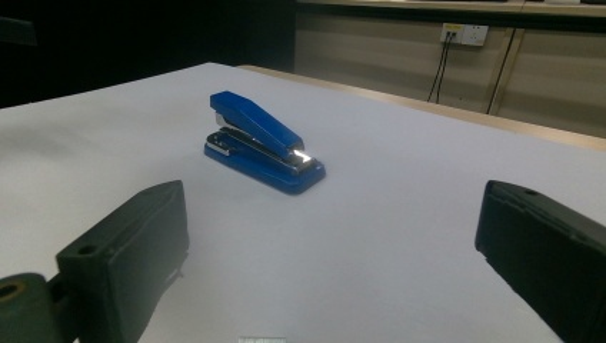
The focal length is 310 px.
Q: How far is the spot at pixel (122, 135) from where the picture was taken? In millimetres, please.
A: About 378 millimetres
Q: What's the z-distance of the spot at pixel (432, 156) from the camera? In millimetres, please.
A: About 318 millimetres
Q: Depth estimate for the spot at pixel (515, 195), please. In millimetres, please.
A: About 77 millimetres
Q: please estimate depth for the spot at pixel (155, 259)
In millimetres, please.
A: About 72 millimetres
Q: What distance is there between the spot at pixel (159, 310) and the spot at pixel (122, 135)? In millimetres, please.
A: About 275 millimetres
